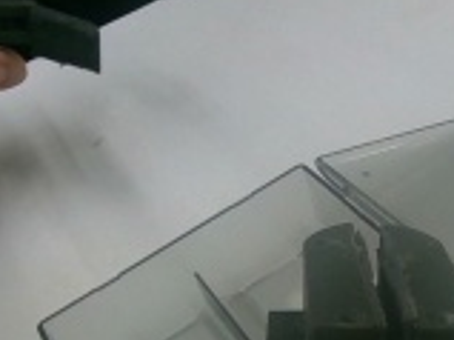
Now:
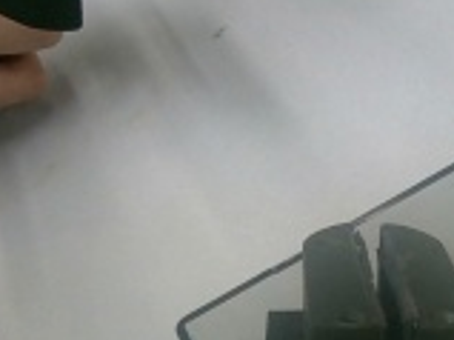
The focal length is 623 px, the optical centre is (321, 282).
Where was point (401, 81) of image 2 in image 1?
[218, 169]
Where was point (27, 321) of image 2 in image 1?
out of view
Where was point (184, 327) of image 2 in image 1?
[42, 327]
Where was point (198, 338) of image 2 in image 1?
[53, 332]
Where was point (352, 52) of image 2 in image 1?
[188, 151]
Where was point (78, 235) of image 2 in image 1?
out of view
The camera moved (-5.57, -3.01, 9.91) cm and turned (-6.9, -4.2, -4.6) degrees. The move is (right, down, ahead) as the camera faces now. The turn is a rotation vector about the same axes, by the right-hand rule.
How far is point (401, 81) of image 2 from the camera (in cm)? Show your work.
Match in image 1: (218, 169)
Lens distortion: small
With the camera's turn undone = (218, 169) rotated by (6.9, 4.2, 4.6) degrees = (275, 84)
Parallax in x = 275 - 401 = -126 px
Pixels from centre = 275 - 321 = -46 px
Depth = (focal length × move right - pixels from centre × move ahead) / parallax = (623 × (-5.57) - (-46) × 9.91) / (-126) = (-3470.11 - (-455.86)) / (-126) = -3014.25 / (-126) = 23.9 cm
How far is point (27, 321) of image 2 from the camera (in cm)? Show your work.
Match in image 1: out of view, so can't triangulate
Estimated depth ≈ 20.9 cm
